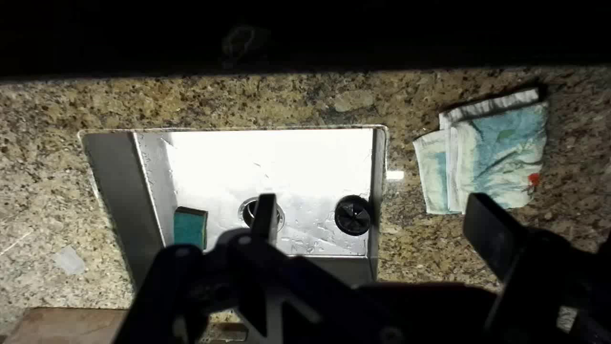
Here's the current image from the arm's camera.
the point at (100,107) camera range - 0.58 m.
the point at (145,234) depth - 0.80 m.
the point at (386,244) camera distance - 0.66 m.
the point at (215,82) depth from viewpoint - 0.55 m.
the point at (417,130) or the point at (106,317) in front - The point at (417,130).
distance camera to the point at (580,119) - 0.53 m.
